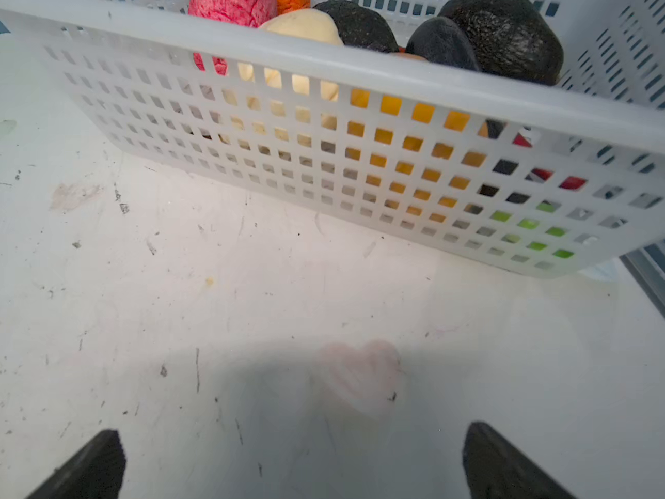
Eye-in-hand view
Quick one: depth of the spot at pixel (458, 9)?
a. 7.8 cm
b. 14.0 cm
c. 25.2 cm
c.
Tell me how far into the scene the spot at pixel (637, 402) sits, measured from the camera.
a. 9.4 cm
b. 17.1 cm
b.
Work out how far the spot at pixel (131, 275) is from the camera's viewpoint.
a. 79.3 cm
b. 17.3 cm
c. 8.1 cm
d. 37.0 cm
b.
